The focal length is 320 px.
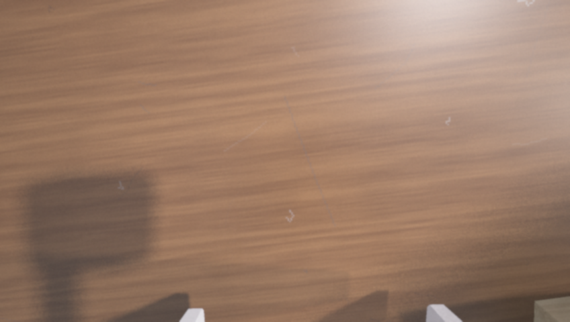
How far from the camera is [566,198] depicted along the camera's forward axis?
0.131m

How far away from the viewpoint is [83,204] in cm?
13.2

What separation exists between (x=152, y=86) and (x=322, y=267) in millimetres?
102

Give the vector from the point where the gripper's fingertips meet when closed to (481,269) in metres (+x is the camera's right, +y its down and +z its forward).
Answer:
(0.075, -0.012, 0.021)

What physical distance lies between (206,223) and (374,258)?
0.243ft

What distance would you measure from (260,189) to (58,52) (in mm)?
93

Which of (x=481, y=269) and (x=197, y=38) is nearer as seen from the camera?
(x=197, y=38)

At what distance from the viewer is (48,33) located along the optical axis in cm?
11.7

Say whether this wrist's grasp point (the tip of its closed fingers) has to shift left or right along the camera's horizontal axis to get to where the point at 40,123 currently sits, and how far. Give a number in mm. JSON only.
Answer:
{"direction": "left", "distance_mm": 108}

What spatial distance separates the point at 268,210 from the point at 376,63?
73 millimetres

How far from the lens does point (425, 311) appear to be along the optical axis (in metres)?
0.143

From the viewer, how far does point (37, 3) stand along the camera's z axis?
11.5 centimetres

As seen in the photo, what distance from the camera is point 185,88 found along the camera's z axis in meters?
0.121

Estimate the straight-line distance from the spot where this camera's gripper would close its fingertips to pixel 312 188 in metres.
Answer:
0.050

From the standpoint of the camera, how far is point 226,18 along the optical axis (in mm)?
116

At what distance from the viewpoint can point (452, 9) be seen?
0.115 m

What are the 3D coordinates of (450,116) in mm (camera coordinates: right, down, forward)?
(65, -17, 124)

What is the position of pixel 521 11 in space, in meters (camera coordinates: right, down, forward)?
(0.086, -0.054, 0.115)

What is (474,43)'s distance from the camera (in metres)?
0.117

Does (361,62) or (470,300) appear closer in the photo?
(361,62)

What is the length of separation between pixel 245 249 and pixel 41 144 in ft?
0.304

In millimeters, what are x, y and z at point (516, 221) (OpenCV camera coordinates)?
(98, 25, 133)

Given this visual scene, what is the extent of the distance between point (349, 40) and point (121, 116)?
93 mm
